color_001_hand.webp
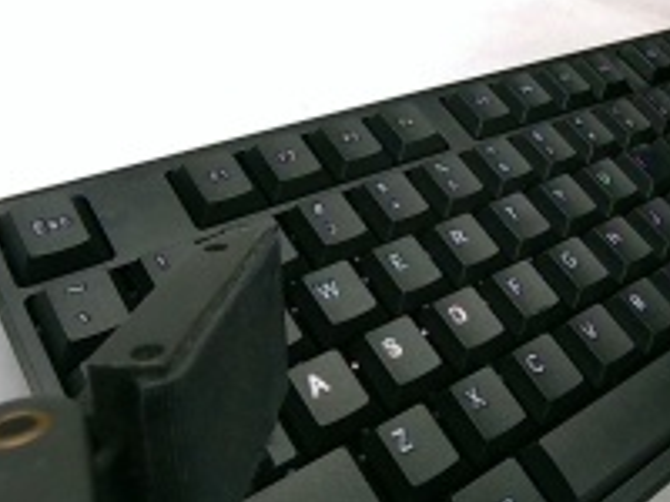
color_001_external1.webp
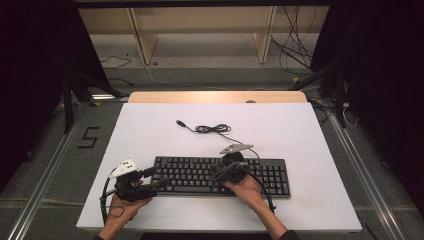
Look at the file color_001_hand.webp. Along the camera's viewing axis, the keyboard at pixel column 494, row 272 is 18 cm out.
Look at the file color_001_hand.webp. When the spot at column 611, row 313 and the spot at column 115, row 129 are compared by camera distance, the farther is the spot at column 115, row 129.
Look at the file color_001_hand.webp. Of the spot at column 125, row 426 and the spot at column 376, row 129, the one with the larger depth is the spot at column 376, row 129.
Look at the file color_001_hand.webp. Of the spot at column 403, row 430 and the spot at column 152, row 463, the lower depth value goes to the spot at column 152, row 463.
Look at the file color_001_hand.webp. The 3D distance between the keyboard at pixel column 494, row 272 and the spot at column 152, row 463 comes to 13 cm.
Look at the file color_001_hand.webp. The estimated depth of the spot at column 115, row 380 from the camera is 7 cm.
